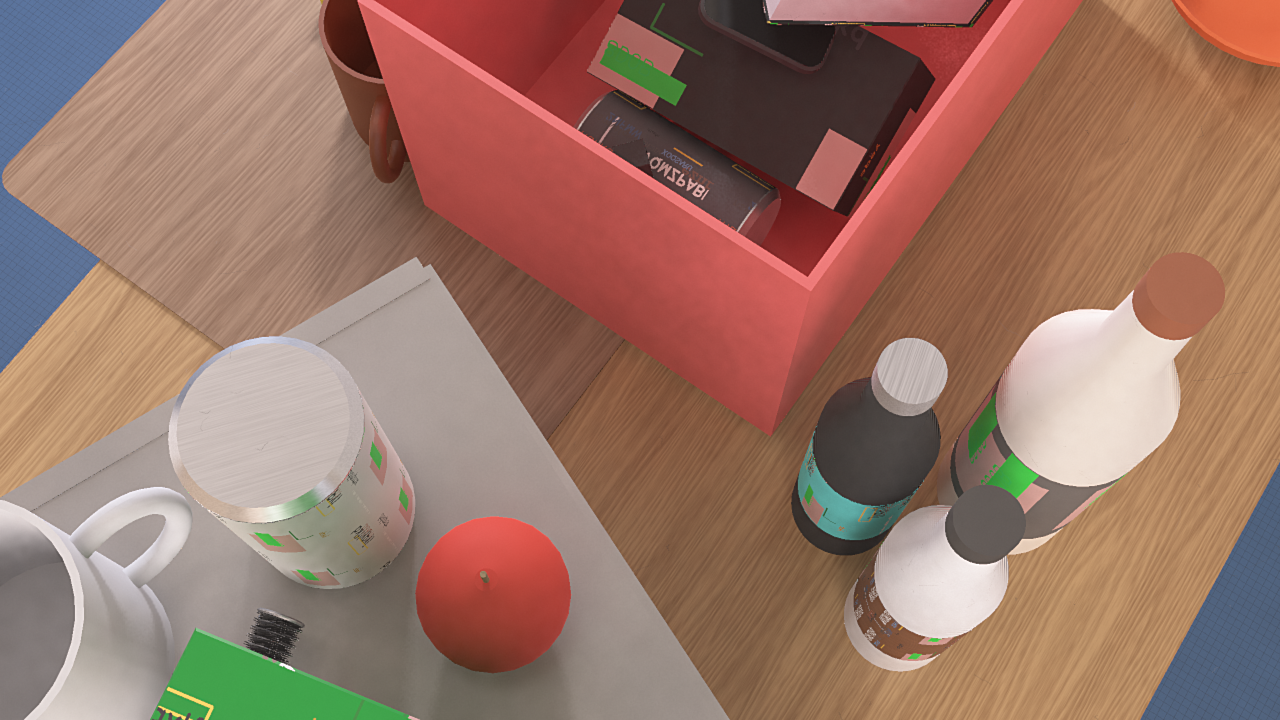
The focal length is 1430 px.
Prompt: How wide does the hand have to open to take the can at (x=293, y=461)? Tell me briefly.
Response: I'd estimate 0.064 m.

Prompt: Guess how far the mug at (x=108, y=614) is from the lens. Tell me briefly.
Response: About 0.504 m.

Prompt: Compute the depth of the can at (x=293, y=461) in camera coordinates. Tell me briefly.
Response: Maybe 0.474 m.

